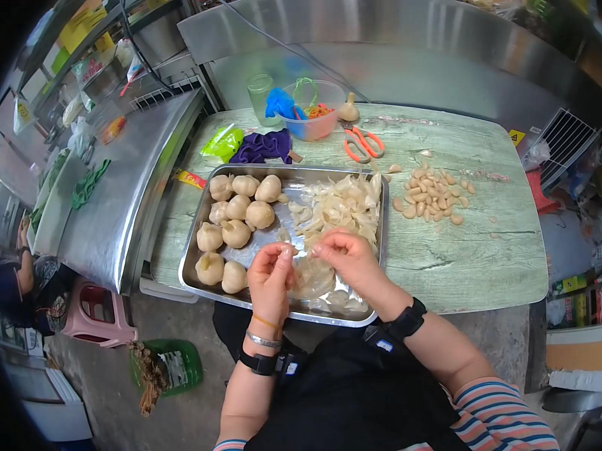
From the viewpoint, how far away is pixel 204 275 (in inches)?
16.24

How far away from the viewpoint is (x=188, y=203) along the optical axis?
21.22 inches

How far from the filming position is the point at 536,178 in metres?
0.560

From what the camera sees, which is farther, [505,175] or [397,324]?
[505,175]

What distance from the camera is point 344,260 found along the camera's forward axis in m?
0.312

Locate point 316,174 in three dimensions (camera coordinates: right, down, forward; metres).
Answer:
(0.032, -0.109, 0.490)

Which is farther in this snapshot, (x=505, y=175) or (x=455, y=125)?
(x=455, y=125)

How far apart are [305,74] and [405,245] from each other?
514 mm

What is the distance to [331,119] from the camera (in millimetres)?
520

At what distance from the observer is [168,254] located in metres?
0.491

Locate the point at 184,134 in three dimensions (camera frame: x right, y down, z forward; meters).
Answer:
(-0.330, -0.249, 0.548)

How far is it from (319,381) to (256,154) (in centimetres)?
49.4

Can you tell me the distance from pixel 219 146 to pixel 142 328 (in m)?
1.082

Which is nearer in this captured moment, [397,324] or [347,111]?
[397,324]

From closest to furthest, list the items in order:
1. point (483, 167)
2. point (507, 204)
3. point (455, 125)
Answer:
point (507, 204)
point (483, 167)
point (455, 125)

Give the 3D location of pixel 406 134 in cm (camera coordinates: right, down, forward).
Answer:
(26.0, -23.3, 50.8)

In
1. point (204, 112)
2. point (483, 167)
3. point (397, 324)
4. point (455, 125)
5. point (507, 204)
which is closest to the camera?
point (397, 324)

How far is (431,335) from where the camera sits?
0.848ft

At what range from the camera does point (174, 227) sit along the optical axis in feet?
1.702

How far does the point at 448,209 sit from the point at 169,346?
3.566ft

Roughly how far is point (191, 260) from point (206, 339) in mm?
681

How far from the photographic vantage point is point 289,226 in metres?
0.461

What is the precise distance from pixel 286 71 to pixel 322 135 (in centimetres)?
23.1
